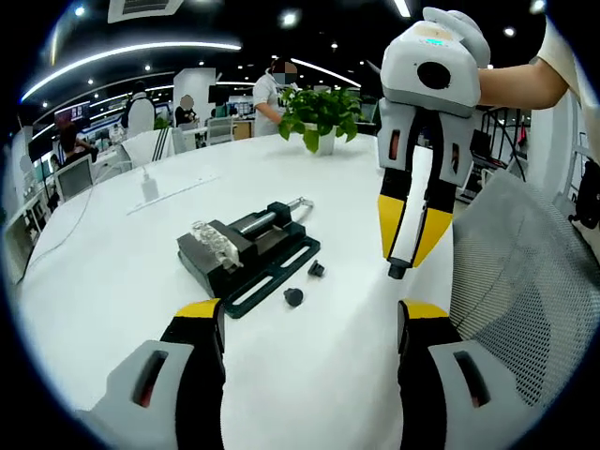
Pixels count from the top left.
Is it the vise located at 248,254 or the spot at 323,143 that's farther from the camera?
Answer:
I'd go with the spot at 323,143.
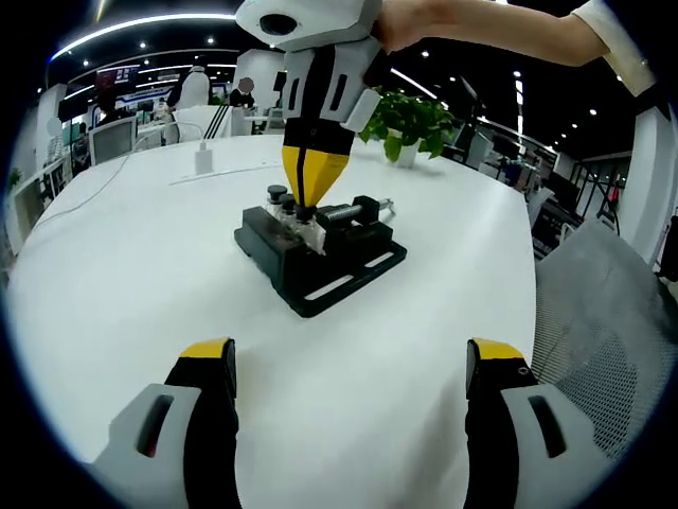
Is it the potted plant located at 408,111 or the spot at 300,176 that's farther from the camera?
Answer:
I'd go with the potted plant located at 408,111.
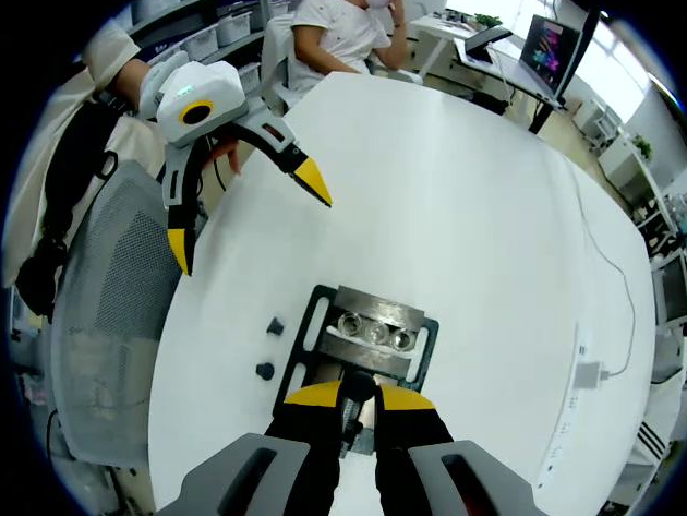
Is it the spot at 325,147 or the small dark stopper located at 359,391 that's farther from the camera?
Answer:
I'd go with the spot at 325,147.
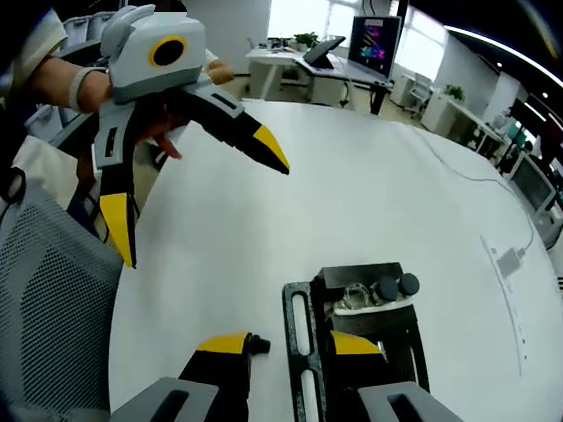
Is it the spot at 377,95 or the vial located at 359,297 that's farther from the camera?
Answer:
I'd go with the spot at 377,95.
